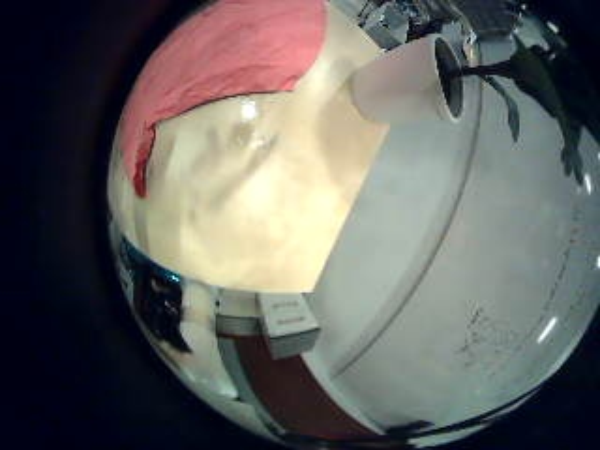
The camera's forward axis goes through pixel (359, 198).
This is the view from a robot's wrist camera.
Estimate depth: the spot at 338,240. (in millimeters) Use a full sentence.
The estimated depth of the spot at 338,240 from the camera is 1046 mm.
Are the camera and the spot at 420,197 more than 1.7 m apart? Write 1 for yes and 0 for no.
0
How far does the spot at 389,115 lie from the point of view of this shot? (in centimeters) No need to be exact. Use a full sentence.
The distance between the lens and the spot at 389,115 is 28 cm.
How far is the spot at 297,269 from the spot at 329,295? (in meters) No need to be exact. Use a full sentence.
The vector from the spot at 297,269 to the spot at 329,295 has a length of 0.84 m.
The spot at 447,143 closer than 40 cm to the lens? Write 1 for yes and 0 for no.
0
